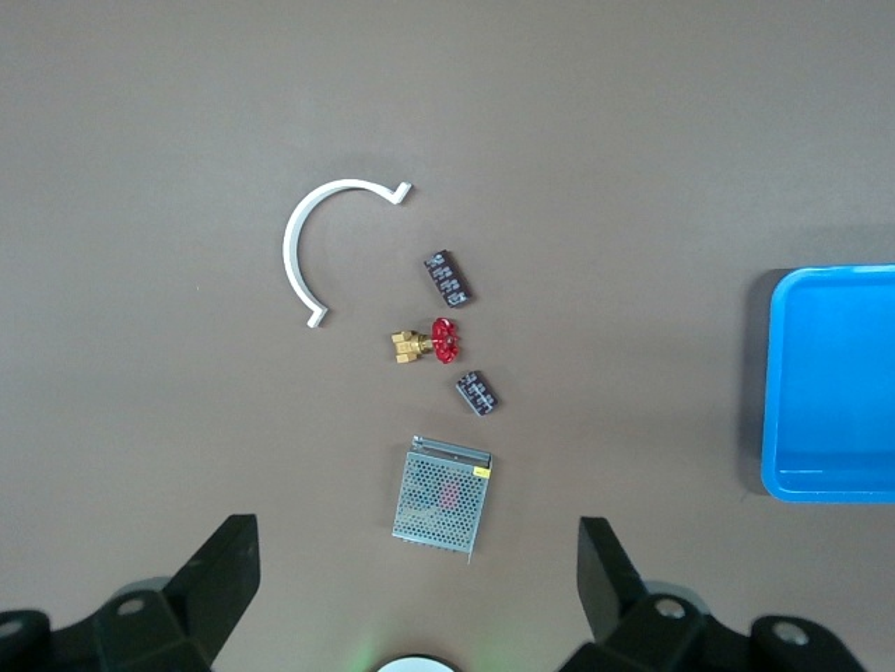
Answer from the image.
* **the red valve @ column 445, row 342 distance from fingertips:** 441 mm
